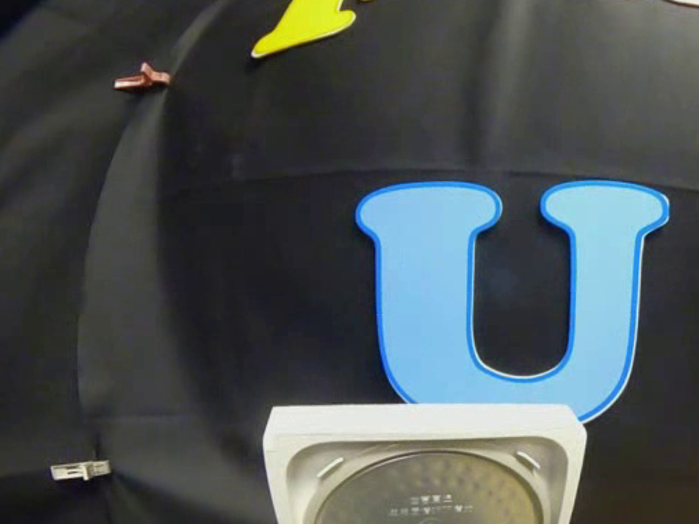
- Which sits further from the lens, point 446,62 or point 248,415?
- Of point 248,415 and point 446,62, the one farther from the camera is point 248,415.
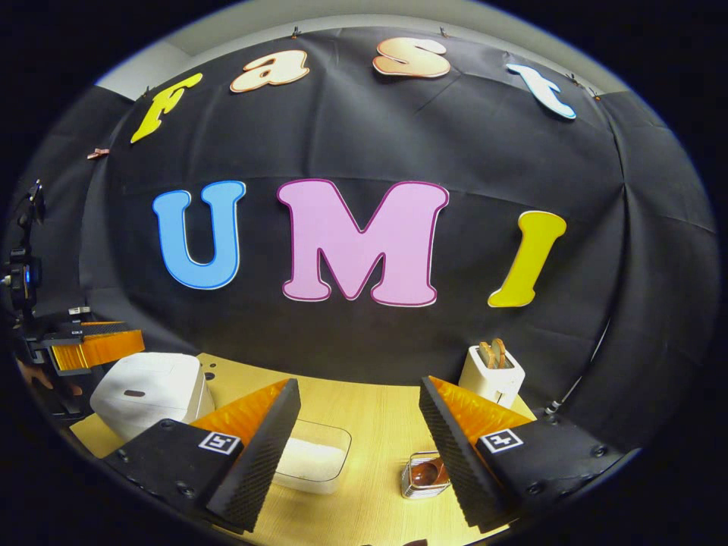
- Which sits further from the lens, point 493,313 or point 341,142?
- Of point 341,142 and point 493,313, the one farther from the camera is point 493,313.
